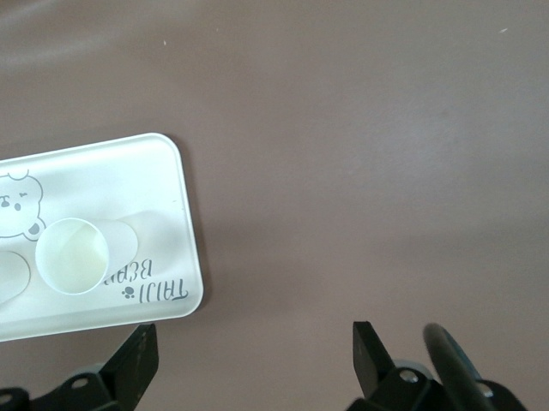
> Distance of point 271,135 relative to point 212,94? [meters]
Straight line: 0.085 meters.
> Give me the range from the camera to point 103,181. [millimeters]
Maybe 393 millimeters.
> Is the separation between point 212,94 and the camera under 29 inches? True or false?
True.
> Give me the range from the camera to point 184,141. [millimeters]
Estimated at 390 millimeters.
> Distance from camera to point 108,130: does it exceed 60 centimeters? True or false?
False.
